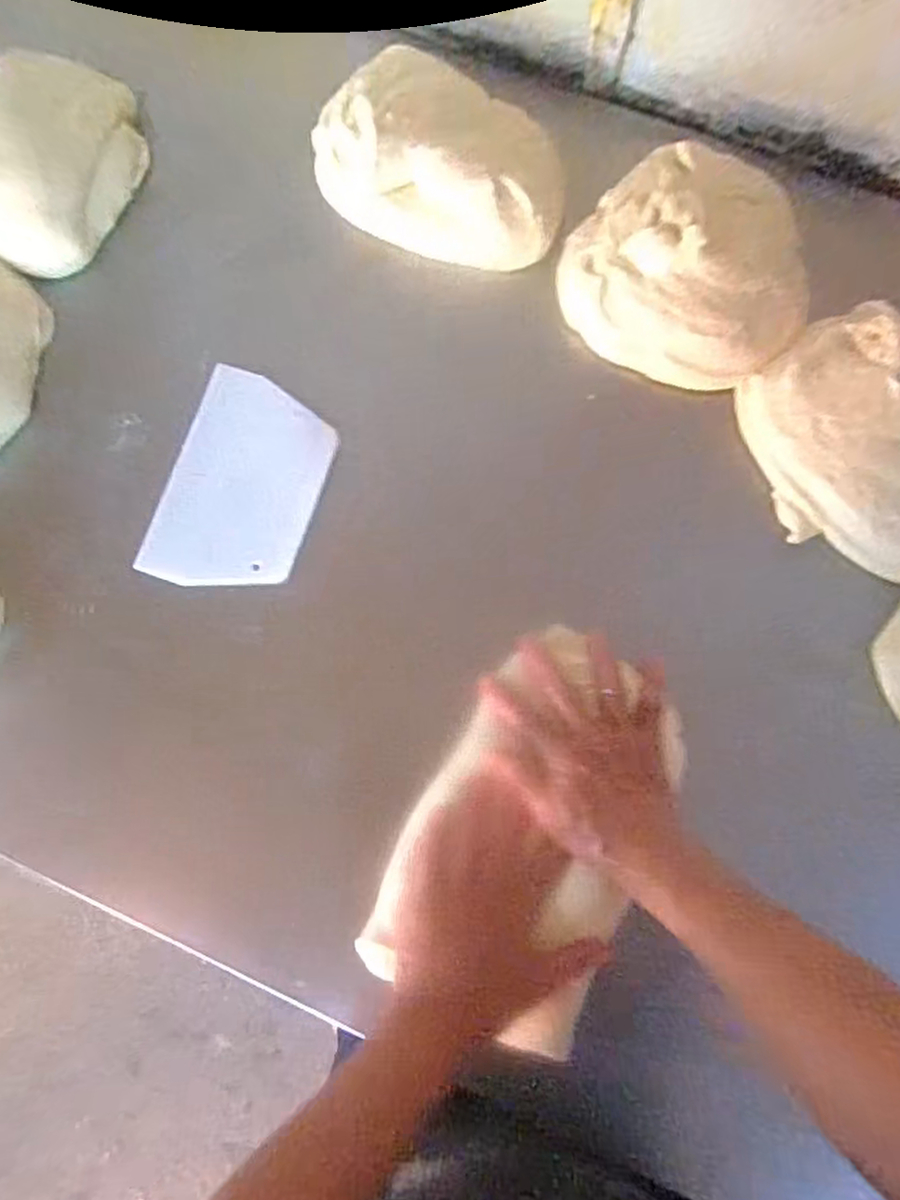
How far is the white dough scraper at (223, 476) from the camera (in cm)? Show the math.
Endpoints: (267, 378), (180, 587)
Physical span ≈ 18.8 cm
Apparent span = √((267 - 180)² + (587 - 378)²) = 226 px
Focal length ≈ 680 px
Depth = focal length · physical span / apparent span = 680 · 18.8 / 226 = 56.6 cm
